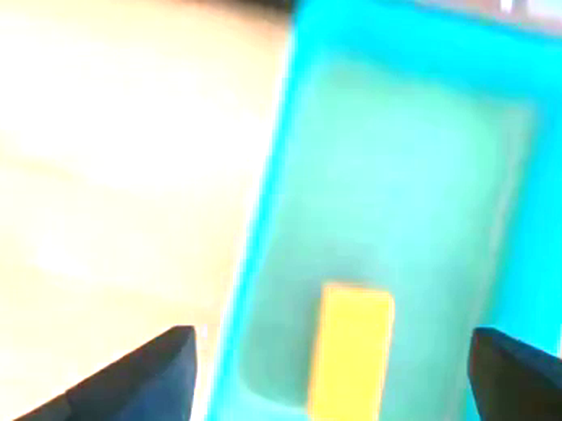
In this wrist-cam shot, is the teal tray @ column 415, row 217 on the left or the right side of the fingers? Right
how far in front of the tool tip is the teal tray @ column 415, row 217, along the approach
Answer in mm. 160 mm
